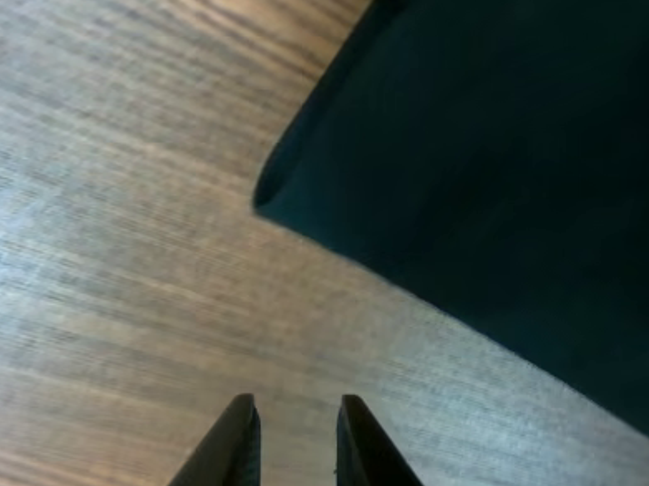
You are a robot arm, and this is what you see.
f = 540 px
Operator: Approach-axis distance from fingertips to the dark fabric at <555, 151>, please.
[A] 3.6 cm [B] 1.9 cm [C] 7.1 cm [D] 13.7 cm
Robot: A
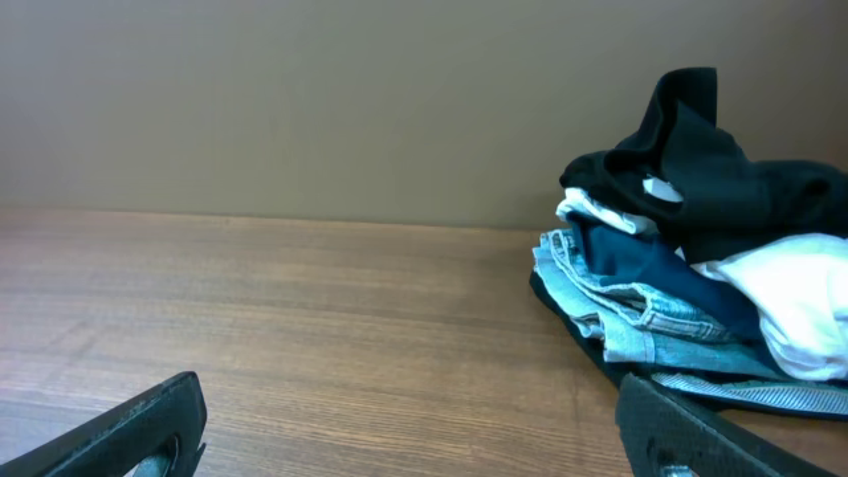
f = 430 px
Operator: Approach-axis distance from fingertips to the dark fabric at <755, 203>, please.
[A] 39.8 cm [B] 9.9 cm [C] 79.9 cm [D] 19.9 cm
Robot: D
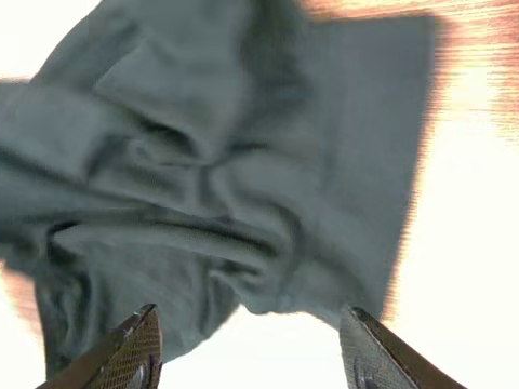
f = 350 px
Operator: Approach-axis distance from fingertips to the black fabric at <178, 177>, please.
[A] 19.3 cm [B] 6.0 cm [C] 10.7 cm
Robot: A
